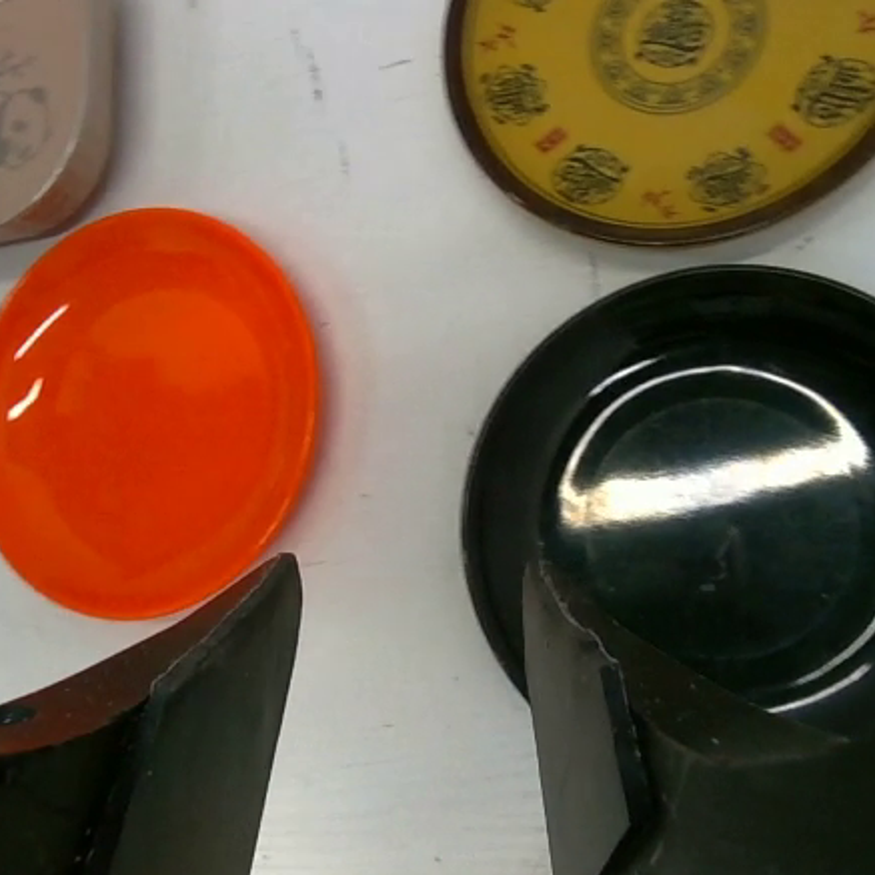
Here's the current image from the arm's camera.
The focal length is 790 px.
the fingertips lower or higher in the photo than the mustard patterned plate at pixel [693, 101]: lower
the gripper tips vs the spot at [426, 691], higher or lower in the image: higher
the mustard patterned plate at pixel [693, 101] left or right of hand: right
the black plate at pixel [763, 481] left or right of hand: right
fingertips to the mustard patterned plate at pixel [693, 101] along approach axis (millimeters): 173
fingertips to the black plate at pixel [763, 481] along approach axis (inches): 2.6
